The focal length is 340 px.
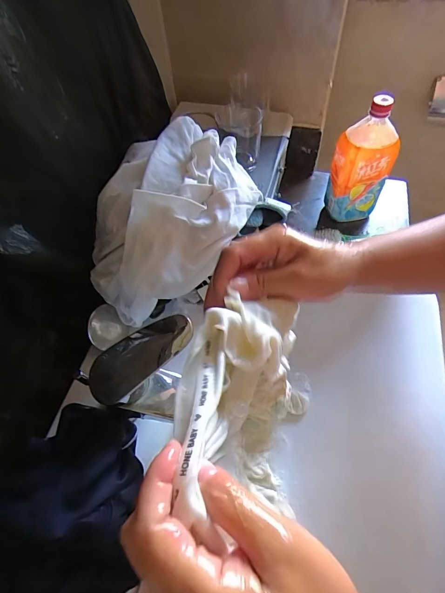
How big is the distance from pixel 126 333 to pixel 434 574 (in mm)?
466

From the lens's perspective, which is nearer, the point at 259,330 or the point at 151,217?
the point at 259,330

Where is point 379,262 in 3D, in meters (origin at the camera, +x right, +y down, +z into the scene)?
(0.125, -0.027, 0.271)

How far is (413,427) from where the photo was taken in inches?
19.03

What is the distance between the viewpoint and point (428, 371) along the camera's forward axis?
1.598 ft

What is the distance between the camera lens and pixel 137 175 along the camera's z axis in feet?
1.245

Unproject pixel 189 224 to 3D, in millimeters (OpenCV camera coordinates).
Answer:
(-37, -80, 377)

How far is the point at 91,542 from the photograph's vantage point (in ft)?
0.872

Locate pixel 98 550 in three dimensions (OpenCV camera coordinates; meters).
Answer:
(-0.098, 0.200, 0.268)

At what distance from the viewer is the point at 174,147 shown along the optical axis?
40.1 centimetres

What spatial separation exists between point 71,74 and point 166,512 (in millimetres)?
407

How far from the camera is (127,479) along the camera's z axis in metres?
0.305

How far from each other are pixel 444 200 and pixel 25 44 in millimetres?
1450

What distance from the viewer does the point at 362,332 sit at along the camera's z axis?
0.505m

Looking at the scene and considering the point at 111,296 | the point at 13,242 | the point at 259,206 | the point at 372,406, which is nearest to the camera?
the point at 13,242

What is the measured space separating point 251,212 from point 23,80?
0.265 meters

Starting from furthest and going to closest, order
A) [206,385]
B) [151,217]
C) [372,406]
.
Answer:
1. [372,406]
2. [151,217]
3. [206,385]

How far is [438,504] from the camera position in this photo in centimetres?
43.7

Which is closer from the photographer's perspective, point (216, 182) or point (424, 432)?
point (216, 182)

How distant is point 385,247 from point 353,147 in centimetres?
34.7

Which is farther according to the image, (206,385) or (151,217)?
(151,217)

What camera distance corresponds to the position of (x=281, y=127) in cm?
71.8

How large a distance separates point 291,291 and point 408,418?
36.5 centimetres
